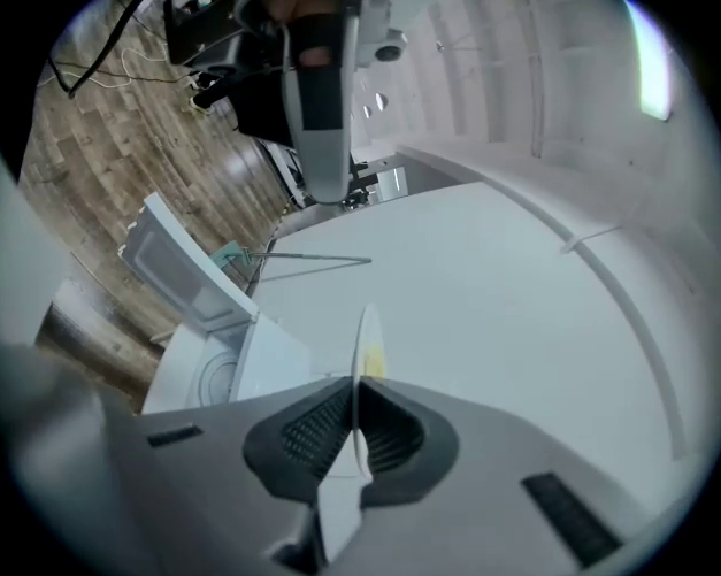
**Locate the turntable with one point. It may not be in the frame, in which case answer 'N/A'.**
(x=216, y=378)

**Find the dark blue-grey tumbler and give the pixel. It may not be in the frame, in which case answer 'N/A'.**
N/A

